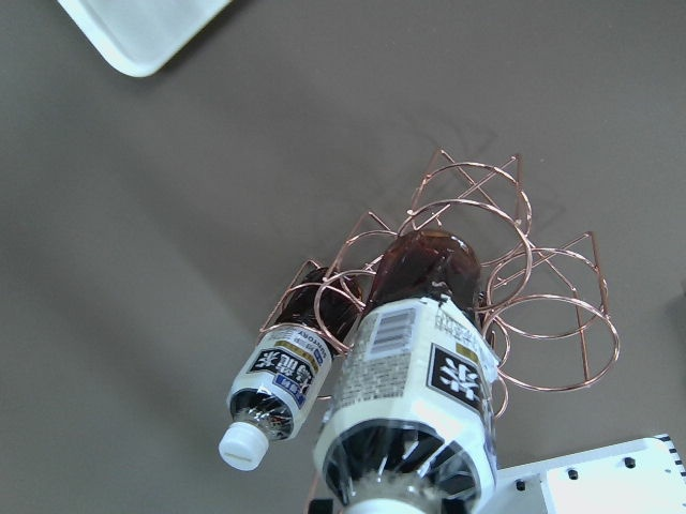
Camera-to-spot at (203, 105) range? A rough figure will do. 0.44 m.
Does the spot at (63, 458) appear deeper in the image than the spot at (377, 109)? Yes.
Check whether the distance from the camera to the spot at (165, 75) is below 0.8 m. Yes.
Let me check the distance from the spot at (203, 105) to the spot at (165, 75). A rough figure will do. 0.04 m.
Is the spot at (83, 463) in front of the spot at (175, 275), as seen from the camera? No.
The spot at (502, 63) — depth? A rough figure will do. 0.37 m.
